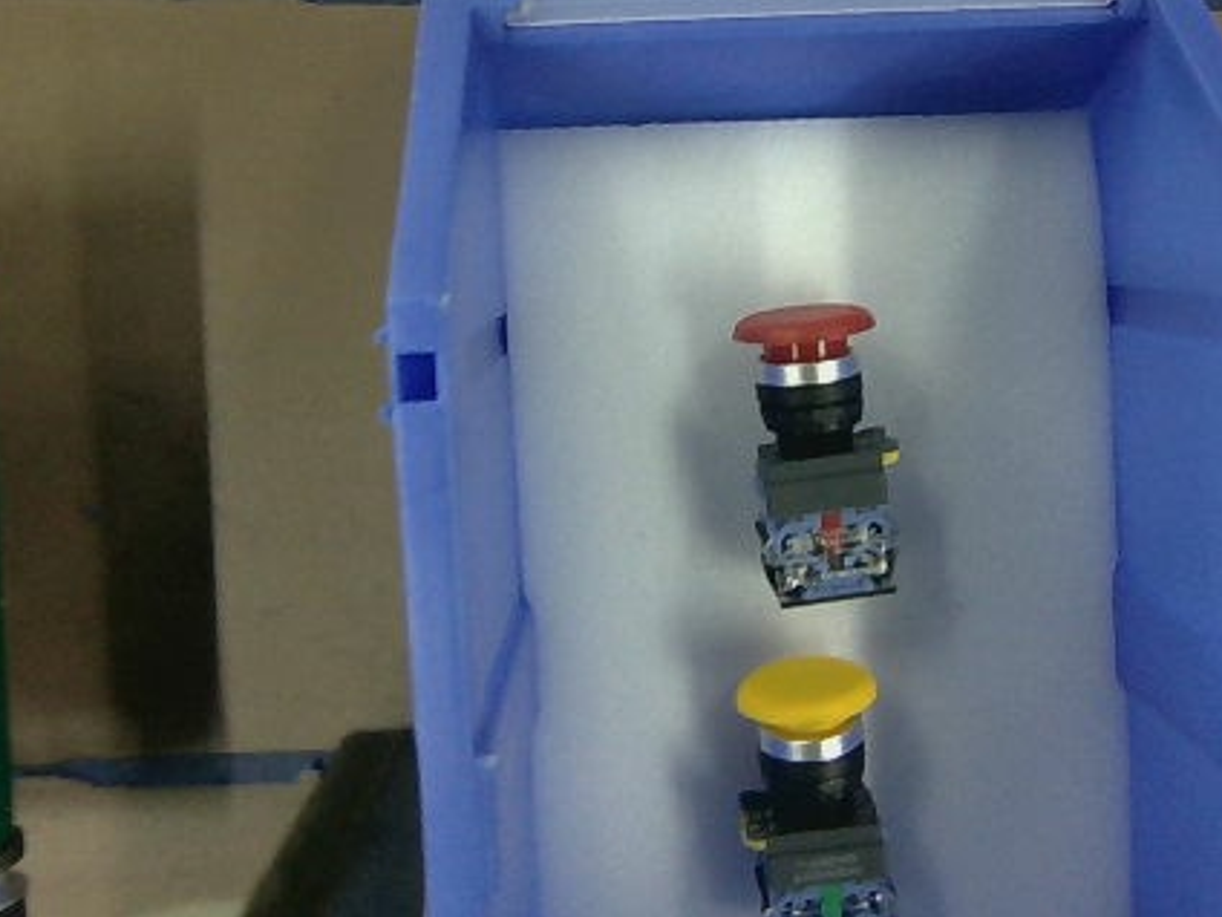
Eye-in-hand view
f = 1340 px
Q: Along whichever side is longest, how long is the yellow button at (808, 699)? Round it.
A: 4 centimeters.
